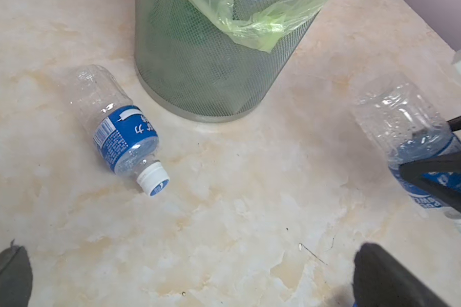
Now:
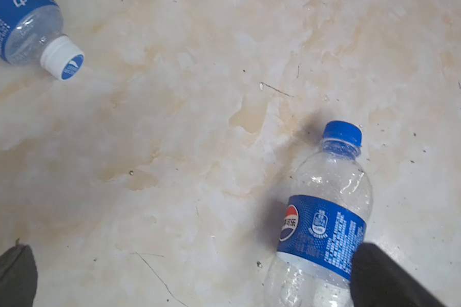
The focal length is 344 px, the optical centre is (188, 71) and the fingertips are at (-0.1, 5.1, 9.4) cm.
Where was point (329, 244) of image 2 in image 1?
out of view
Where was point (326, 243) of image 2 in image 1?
out of view
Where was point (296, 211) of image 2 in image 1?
out of view
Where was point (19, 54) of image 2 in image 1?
[123, 167]
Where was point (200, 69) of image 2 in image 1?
[251, 217]
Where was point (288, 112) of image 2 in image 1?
[322, 278]
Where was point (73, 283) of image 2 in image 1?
out of view
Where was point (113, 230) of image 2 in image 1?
out of view
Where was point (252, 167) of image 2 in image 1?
out of view
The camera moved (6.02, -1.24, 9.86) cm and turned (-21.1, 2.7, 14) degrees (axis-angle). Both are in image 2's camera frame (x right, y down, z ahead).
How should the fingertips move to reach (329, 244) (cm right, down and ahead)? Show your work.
Same point in image 1: out of view, so can't triangulate
Depth by eye ~ 23.3 cm
Right of the camera ~ 9.6 cm
Down from the camera ~ 11.0 cm
Offset = (right, down, depth) - fingertips = (9.6, 11.0, 23.3) - (-0.1, 5.1, 9.4) = (9.7, 5.9, 13.9) cm
Would closing now pinch that exact spot? no
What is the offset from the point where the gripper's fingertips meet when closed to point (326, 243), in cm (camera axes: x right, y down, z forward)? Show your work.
Same point in image 1: out of view, so can't triangulate
Depth by eye ~ 23.3 cm
Right of the camera ~ 9.3 cm
Down from the camera ~ 10.9 cm
Offset = (right, down, depth) - fingertips = (9.3, 10.9, 23.3) - (-0.1, 5.1, 9.4) = (9.4, 5.8, 13.9) cm
Would closing now pinch that exact spot? no
